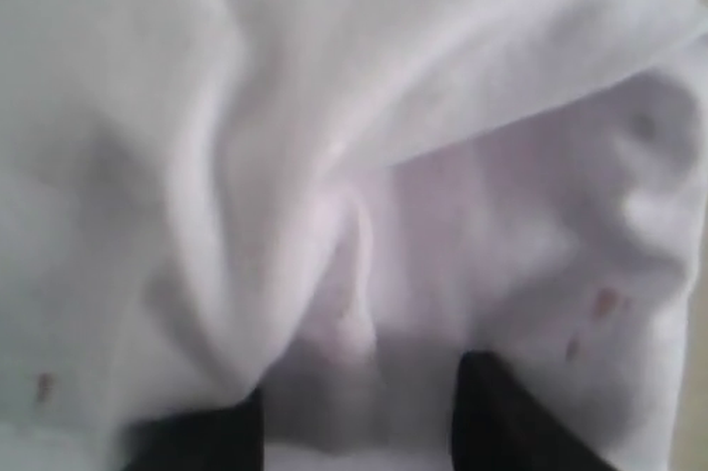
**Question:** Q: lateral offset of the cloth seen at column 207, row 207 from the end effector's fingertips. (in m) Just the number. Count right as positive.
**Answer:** -0.023

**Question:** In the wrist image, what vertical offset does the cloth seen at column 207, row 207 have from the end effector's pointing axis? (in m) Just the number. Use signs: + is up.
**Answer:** 0.040

